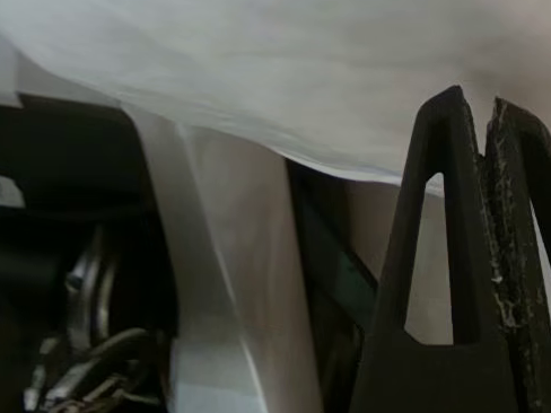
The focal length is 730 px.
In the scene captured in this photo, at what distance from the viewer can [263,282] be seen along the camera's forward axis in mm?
523

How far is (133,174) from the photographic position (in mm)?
502

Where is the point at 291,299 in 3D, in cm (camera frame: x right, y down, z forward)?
(1.4, 6.5, 53.3)

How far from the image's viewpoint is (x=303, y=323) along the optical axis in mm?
540

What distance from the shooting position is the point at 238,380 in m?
0.532

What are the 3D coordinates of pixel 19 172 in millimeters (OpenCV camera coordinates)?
(-160, -24, 515)

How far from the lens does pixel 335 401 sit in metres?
0.567

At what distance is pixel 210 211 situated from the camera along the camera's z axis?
1.648 ft

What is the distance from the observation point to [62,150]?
504 millimetres

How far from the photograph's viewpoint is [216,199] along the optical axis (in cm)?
50.1

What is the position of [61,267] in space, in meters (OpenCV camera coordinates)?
(-0.154, 0.044, 0.596)

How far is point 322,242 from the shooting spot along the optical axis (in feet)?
1.729
